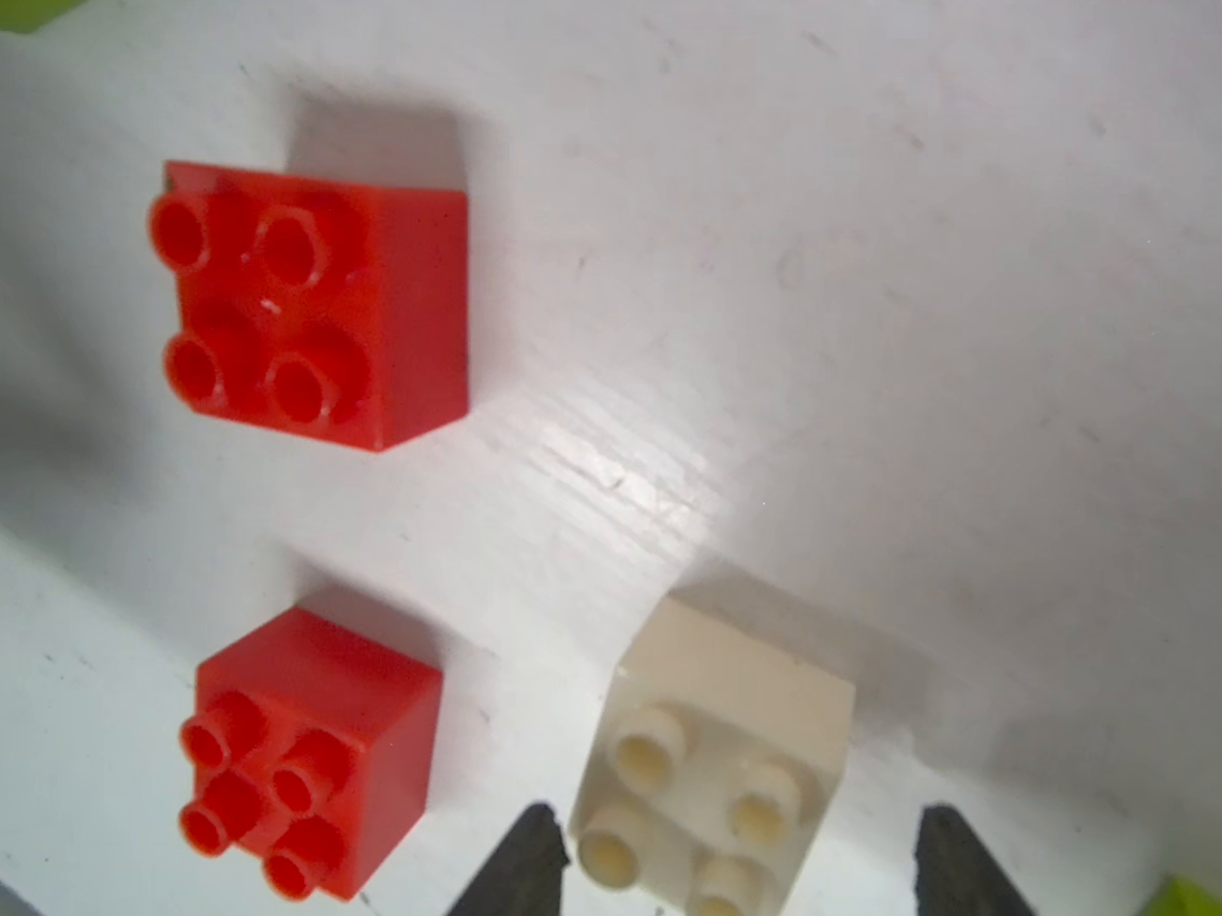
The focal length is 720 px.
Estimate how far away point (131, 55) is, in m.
0.106
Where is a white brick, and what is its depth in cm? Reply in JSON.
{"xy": [712, 767], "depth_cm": 9.0}
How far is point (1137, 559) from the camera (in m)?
0.092
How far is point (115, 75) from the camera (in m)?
0.108
